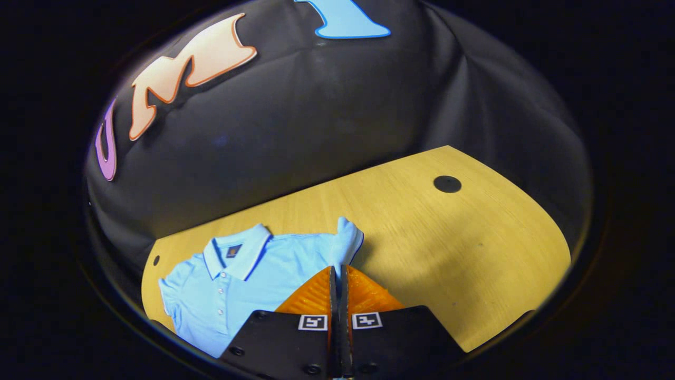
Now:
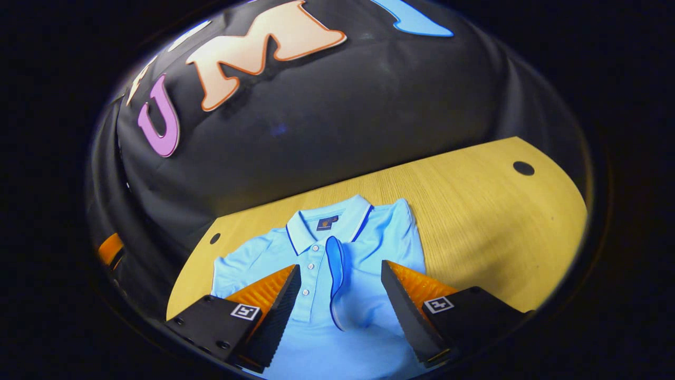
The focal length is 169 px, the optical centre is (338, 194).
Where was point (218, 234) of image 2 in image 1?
[158, 256]
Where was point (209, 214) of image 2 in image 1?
[149, 236]
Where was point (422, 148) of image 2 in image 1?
[329, 168]
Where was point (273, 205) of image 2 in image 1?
[197, 228]
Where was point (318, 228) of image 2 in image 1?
[227, 255]
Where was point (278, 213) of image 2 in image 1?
[200, 238]
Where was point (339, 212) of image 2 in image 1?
[242, 241]
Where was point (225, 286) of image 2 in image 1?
[171, 303]
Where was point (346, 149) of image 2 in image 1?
[249, 174]
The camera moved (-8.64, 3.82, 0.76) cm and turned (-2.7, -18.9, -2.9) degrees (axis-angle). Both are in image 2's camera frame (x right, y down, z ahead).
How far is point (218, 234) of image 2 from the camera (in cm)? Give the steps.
Match in image 1: (158, 256)
Lens distortion: too large to triangulate
Depth ≈ 44.0 cm
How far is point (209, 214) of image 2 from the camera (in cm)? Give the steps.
Match in image 1: (149, 236)
Lens distortion: too large to triangulate
Depth ≈ 49.6 cm
